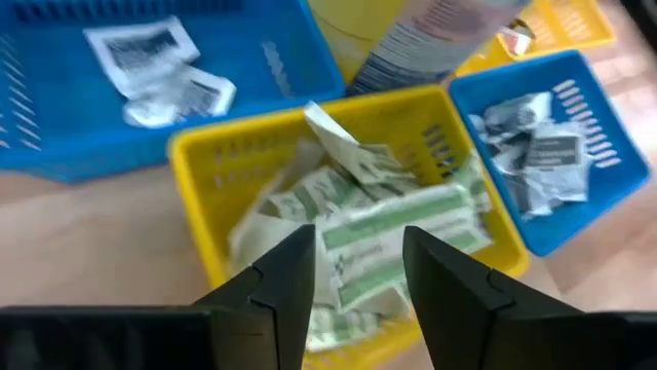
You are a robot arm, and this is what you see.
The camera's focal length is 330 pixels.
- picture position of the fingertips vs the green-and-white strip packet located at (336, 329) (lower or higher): Higher
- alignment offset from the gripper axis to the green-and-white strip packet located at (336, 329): 0.8cm left, then 5.4cm down
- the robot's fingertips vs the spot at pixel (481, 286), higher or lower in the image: Higher
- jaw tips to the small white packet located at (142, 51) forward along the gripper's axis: 10.9cm
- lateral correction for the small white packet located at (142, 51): Left
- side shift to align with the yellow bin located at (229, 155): 5.8cm left
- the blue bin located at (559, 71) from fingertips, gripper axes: 17.5cm right, then 5.3cm up, then 18.7cm forward
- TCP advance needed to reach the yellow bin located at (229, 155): 5.4cm
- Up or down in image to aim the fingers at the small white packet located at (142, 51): Up
